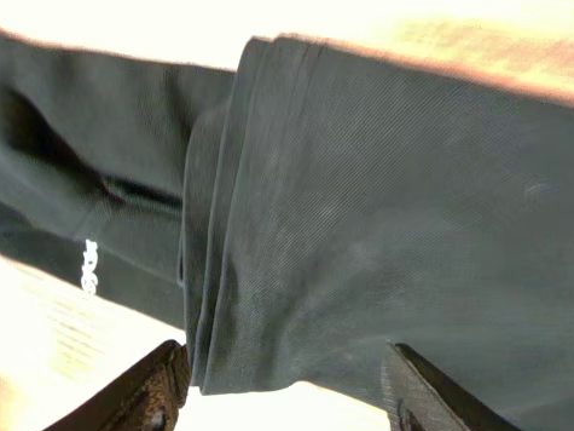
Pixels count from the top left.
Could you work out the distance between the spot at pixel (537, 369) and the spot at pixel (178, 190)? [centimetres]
15.6
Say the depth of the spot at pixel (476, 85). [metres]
0.129
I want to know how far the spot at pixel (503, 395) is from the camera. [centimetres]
15.5
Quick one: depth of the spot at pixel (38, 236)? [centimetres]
23.4
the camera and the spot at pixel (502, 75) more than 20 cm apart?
No
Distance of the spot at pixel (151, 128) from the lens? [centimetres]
16.3
